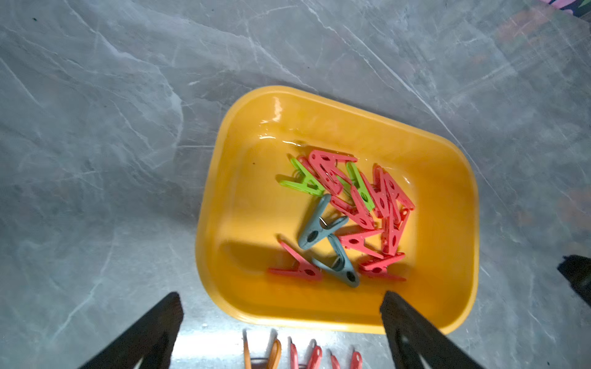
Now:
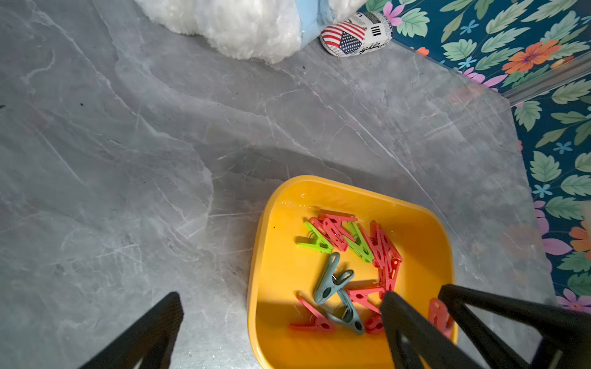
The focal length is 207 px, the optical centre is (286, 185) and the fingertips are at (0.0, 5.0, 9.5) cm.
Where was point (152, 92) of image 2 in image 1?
[113, 7]
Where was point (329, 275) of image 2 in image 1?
[316, 217]
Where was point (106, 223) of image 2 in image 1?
[65, 147]
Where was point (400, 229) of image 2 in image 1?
[413, 174]
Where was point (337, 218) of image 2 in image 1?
[331, 157]
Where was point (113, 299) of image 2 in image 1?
[73, 225]
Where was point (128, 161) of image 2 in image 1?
[87, 83]
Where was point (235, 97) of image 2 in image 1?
[210, 15]
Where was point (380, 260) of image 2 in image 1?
[384, 209]
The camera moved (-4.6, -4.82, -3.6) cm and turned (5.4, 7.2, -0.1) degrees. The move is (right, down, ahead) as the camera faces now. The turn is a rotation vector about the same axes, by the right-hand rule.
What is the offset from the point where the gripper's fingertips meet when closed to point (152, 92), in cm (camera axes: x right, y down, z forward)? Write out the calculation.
In image 1: (113, 7)
Lens distortion: small
Without the rotation = (113, 7) rotated by (-5.4, -7.2, 0.1) degrees = (80, 20)
Parallax in x = 80 − 152 = -72 px
Pixels from centre = 80 − 286 = -206 px
Depth = (focal length × move right − pixels from centre × move ahead) ÷ parallax = (207 × (-4.6) − (-206) × (-3.6)) ÷ (-72) = (-952.2 − 741.6) ÷ (-72) = -1693.8 ÷ (-72) = 23.5 cm
Right of the camera ≈ -15.1 cm
Down from the camera ≈ -9.9 cm
Offset = (right, down, depth) − fingertips = (-15.1, -9.9, 23.5) − (0.0, 5.0, 9.5) = (-15.1, -14.9, 14.0) cm
Between the fingers? no
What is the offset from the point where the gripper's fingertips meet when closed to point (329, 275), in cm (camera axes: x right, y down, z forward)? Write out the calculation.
In image 1: (316, 217)
Lens distortion: small
Without the rotation = (316, 217) rotated by (-5.4, -7.2, 0.1) degrees = (290, 237)
Parallax in x = 290 − 329 = -39 px
Pixels from centre = 290 − 286 = 4 px
Depth = (focal length × move right − pixels from centre × move ahead) ÷ parallax = (207 × (-4.6) − 4 × (-3.6)) ÷ (-39) = (-952.2 − (-14.4)) ÷ (-39) = -937.8 ÷ (-39) = 24.0 cm
Right of the camera ≈ 5.1 cm
Down from the camera ≈ 9.8 cm
Offset = (right, down, depth) − fingertips = (5.1, 9.8, 24.0) − (0.0, 5.0, 9.5) = (5.1, 4.8, 14.5) cm
Between the fingers? no
